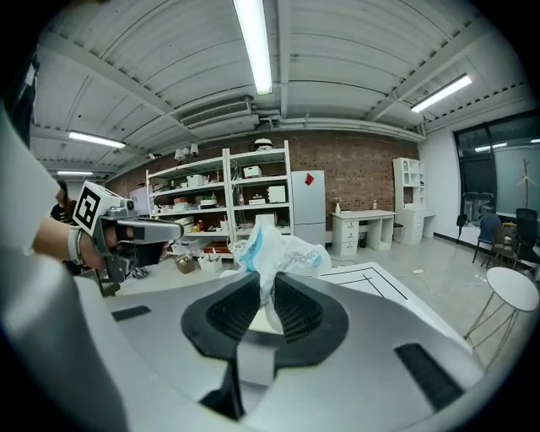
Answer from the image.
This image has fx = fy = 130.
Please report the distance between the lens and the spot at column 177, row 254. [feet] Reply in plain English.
Approximately 7 feet.

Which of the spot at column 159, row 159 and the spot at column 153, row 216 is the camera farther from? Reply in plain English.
The spot at column 159, row 159 is farther.

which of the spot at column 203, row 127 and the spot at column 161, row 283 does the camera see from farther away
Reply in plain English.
I think the spot at column 203, row 127.

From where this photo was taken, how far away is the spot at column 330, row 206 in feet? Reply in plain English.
Roughly 8 feet.

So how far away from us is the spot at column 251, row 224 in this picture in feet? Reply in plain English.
I'd say 8 feet.

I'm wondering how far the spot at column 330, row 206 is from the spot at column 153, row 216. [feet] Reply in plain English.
Best guess: 13 feet.

